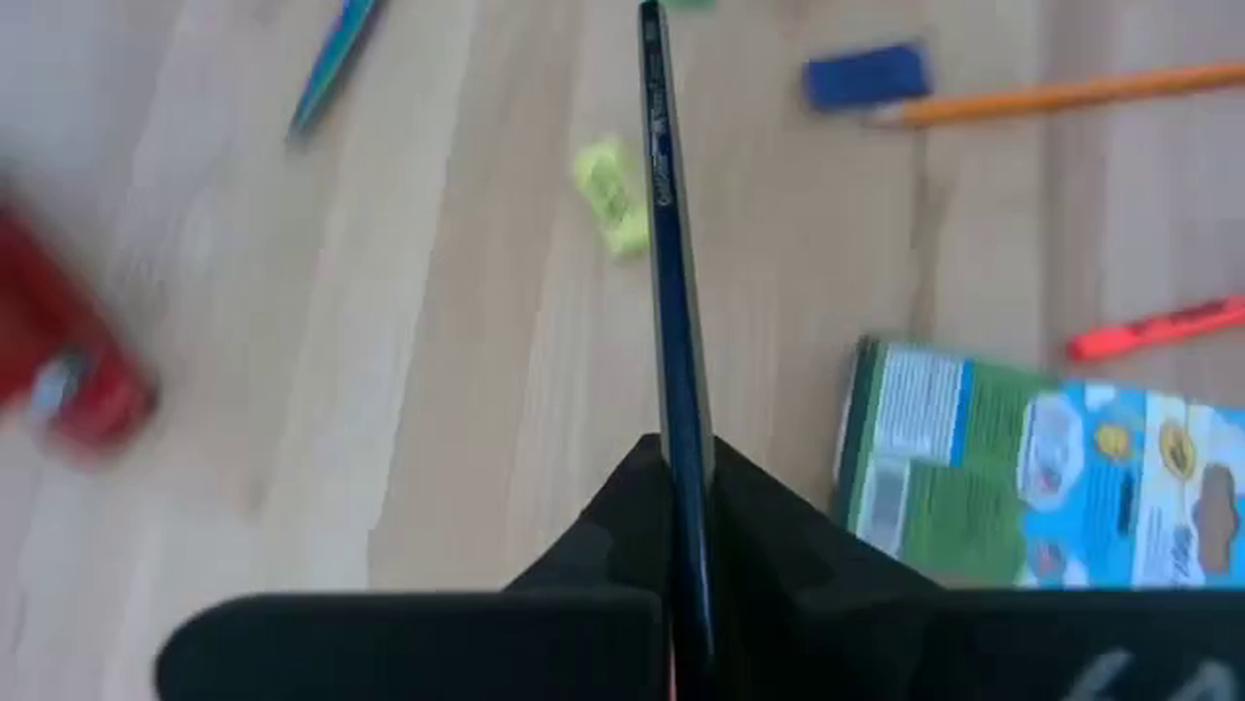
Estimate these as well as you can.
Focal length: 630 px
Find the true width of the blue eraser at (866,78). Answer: About 0.8 inches.
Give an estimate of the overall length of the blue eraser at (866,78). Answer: About 1.8 inches.
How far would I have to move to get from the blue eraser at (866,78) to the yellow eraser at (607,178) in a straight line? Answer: About 4.3 inches.
